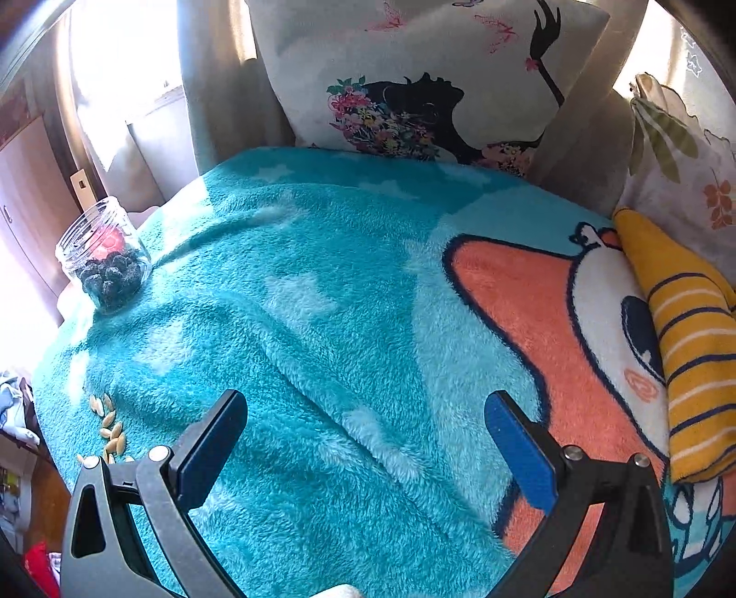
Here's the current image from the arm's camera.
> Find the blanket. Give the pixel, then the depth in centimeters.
(294, 331), 17 cm
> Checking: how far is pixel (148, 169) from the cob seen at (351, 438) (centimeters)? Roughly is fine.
The camera can't see the cob from here.
